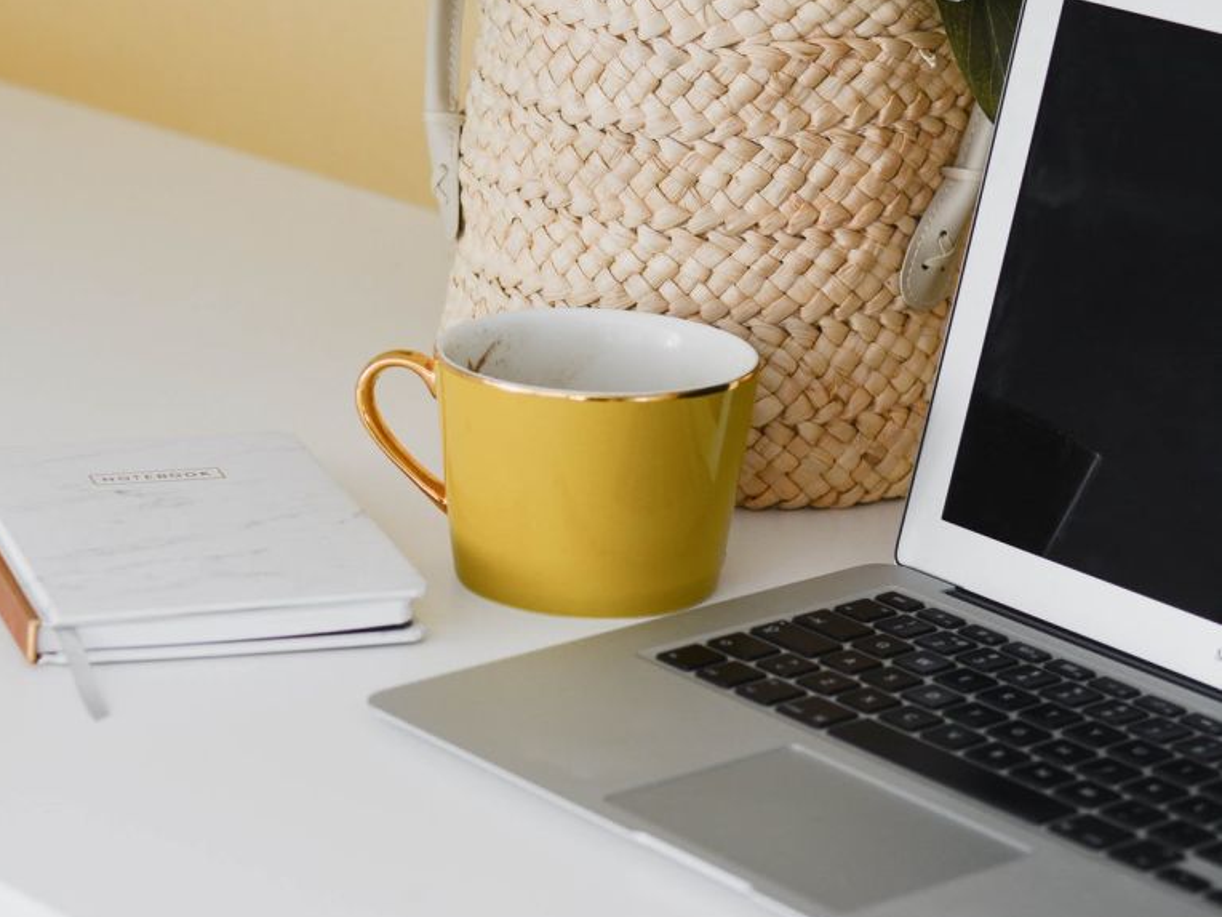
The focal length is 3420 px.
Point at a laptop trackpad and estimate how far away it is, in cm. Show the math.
Location: (818, 829)
Opposite edges: (614, 794), (1022, 853)
Span in the image = √((1022 − 614)² + (853 − 794)²) = 412 px
True span ≈ 10.4 cm
Depth = focal length × true span / span in the image = 3420 × 10.4 / 412 = 86.3 cm
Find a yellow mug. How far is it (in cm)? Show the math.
Location: (581, 456)
Opposite edges: (360, 405), (731, 488)
Span in the image = √((731 − 360)² + (488 − 405)²) = 380 px
True span ≈ 10.9 cm
Depth = focal length × true span / span in the image = 3420 × 10.9 / 380 = 98.1 cm
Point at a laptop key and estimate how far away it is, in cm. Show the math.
Location: (952, 770)
Opposite edges: (837, 725), (1064, 815)
Span in the image = √((1064 − 837)² + (815 − 725)²) = 244 px
True span ≈ 6.3 cm
Depth = focal length × true span / span in the image = 3420 × 6.3 / 244 = 88.3 cm
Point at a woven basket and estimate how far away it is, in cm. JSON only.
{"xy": [718, 176], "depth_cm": 102.5}
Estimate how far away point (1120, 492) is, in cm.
95.3
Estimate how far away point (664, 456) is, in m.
0.968
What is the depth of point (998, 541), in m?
0.977
